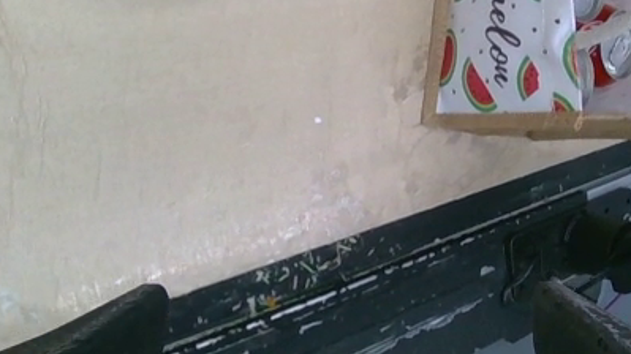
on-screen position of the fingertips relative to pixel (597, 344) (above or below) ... above
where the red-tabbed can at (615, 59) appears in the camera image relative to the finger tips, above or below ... above
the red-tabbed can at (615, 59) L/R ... right
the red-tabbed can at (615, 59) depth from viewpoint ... 481 millimeters
